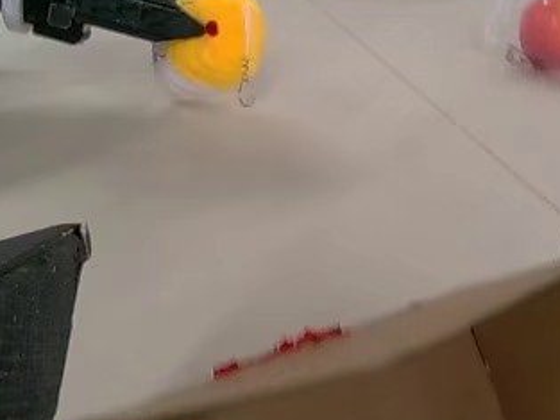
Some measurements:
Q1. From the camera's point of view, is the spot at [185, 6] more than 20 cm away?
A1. yes

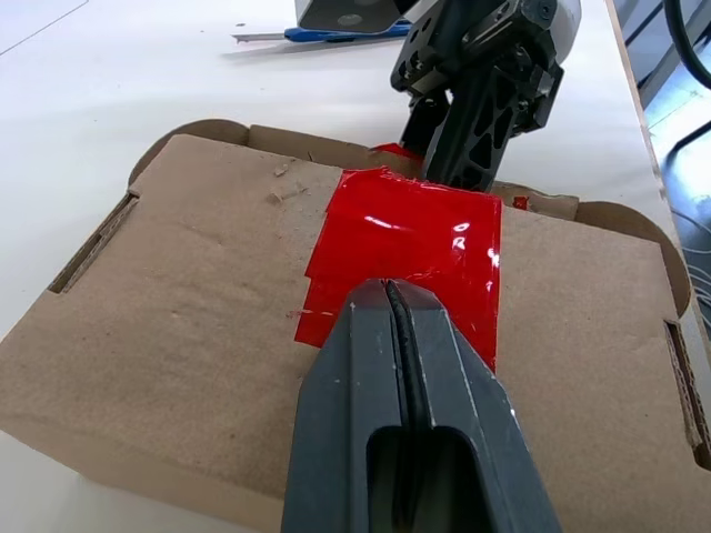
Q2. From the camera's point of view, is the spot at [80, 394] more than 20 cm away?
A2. no

